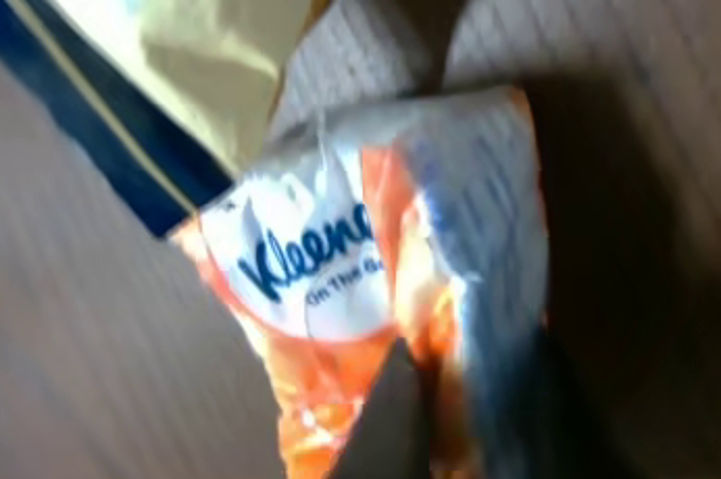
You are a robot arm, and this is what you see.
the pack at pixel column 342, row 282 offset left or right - 0.015 m left.
